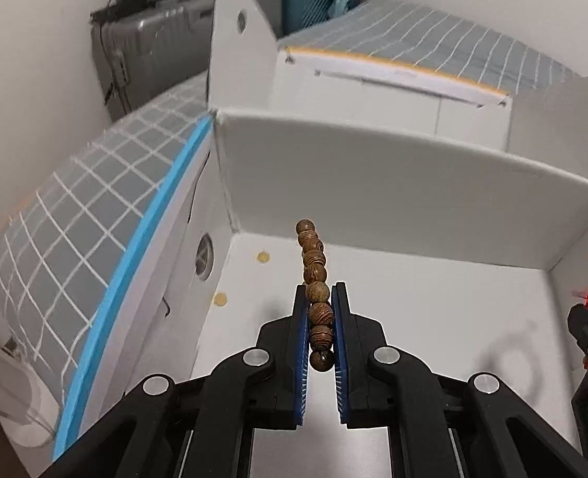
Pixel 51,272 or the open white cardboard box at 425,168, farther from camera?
Pixel 51,272, I'd say.
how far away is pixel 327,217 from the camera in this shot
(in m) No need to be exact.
That's 0.26 m.
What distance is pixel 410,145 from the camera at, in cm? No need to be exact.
That's 19 cm.
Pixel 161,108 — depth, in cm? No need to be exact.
Around 42 cm.
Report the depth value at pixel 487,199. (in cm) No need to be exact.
I'd say 21 cm.
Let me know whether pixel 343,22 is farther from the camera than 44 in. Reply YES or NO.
NO
